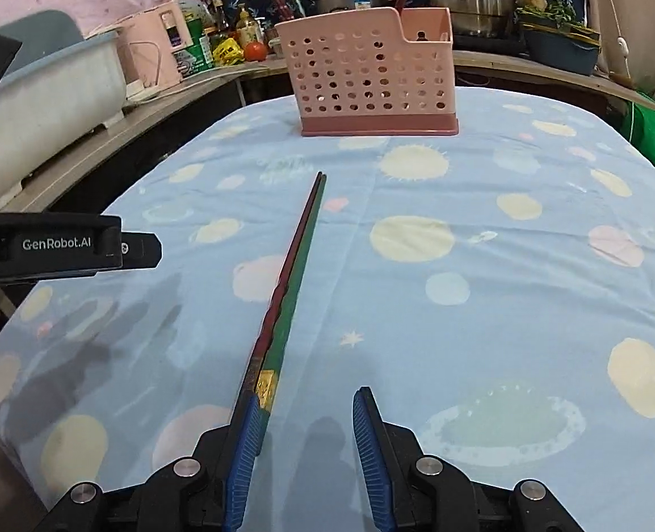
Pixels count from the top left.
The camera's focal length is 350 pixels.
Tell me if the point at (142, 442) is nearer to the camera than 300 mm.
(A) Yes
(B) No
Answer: A
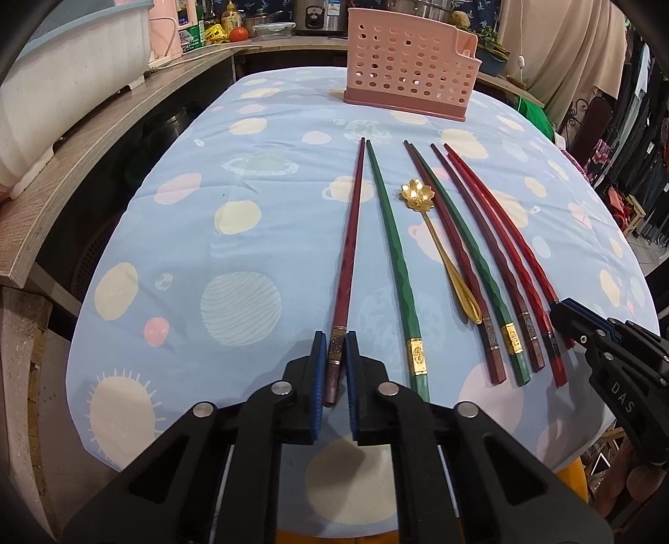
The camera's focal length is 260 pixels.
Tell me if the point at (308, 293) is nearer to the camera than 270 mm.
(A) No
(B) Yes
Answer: B
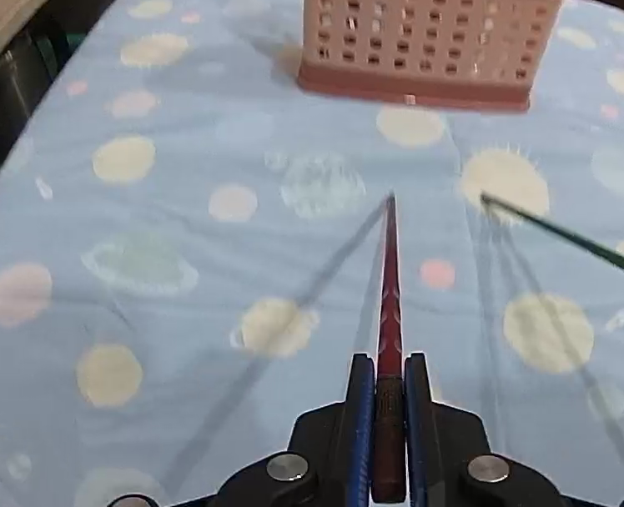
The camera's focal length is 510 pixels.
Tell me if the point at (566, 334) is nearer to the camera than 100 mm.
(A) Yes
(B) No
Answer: B
